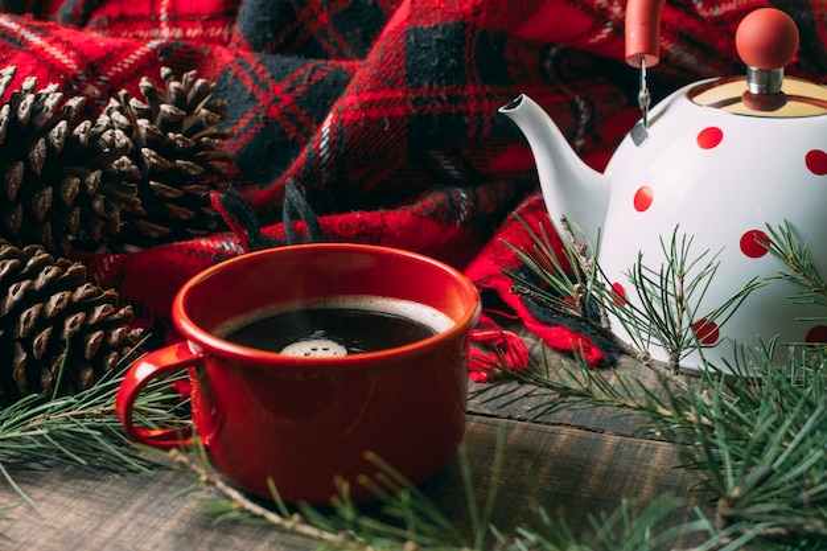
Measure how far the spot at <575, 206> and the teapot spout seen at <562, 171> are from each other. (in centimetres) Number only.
1.5
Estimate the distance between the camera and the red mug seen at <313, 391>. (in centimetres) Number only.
45.6
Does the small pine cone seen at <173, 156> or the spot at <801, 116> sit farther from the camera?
small pine cone seen at <173, 156>
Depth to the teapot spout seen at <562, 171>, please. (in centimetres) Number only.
59.2
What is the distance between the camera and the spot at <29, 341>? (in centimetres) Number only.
53.6
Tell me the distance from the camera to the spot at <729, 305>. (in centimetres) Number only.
54.1
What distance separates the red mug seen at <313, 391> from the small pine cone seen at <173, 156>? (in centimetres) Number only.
20.6
